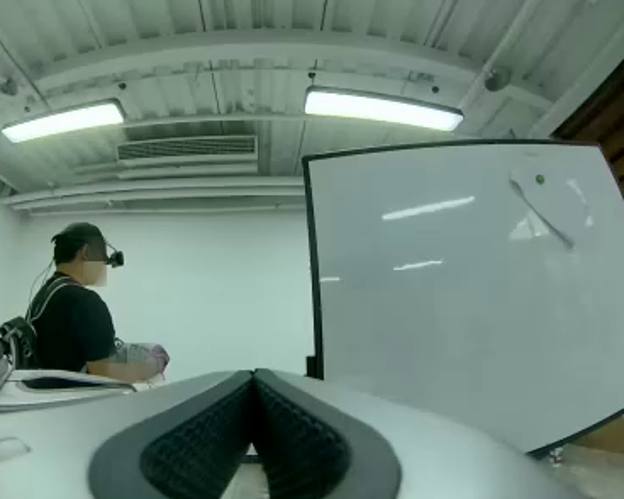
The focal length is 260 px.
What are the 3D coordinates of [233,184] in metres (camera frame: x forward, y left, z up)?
(2.304, 0.737, 0.630)

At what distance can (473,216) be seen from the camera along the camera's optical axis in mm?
690

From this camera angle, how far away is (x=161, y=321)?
2.332 meters

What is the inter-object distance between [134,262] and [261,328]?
1.612 m

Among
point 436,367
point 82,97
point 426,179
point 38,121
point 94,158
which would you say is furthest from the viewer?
point 94,158

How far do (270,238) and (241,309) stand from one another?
33.01 inches

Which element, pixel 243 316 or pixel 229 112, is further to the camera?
pixel 243 316

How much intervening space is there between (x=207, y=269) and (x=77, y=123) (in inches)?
73.04

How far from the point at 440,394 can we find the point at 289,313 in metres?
2.163

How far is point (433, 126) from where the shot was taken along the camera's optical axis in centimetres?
176.7

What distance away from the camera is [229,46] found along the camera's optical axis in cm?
119.9

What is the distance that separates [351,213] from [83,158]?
2.922 meters

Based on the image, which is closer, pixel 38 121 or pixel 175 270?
pixel 38 121

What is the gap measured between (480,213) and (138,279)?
293.3cm

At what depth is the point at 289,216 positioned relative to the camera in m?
2.889

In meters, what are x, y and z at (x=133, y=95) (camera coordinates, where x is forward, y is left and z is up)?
(1.514, 1.363, 1.250)

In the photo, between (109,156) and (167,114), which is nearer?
(167,114)

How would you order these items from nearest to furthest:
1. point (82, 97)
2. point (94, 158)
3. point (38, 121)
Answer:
1. point (38, 121)
2. point (82, 97)
3. point (94, 158)

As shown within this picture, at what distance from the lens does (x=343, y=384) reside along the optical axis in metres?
0.583

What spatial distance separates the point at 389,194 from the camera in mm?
727

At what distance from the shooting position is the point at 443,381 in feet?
1.883

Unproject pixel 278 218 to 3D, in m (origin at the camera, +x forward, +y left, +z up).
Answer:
(2.861, 0.367, 0.357)

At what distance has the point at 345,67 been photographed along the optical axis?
5.346ft
